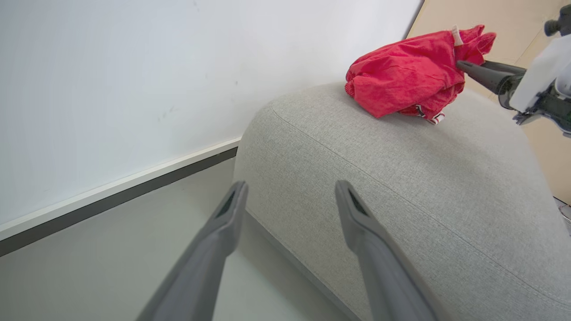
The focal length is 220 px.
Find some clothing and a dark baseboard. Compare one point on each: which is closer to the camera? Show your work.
Clothing: at (405, 78), depth ≈ 34.1 cm
Dark baseboard: at (195, 168), depth ≈ 64.5 cm
Comparison: 34.1 < 64.5
Closer to the camera: clothing
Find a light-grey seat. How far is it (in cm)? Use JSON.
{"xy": [447, 179], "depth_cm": 29.7}
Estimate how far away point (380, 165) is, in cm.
31.0
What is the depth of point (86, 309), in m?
0.35
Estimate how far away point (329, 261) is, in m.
0.36
